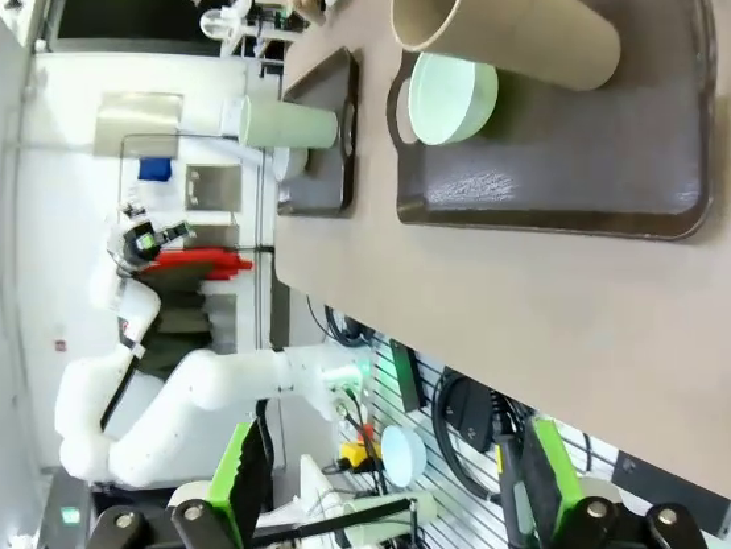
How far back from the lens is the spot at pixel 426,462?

82.6 cm

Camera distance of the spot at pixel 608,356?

33.2 cm

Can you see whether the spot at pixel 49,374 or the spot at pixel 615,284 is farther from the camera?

the spot at pixel 49,374

